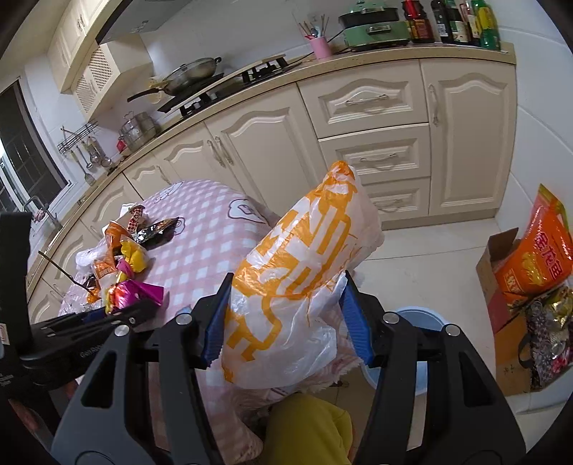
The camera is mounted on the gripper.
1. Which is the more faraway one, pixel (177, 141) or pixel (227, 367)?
Pixel (177, 141)
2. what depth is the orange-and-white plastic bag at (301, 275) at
Around 98 mm
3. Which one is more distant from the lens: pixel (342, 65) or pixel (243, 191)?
Pixel (243, 191)
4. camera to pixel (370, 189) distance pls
Around 835 mm
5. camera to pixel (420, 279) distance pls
Around 755 mm
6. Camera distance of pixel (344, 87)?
Around 578 mm
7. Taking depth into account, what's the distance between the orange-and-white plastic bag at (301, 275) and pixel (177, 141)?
Around 993 mm
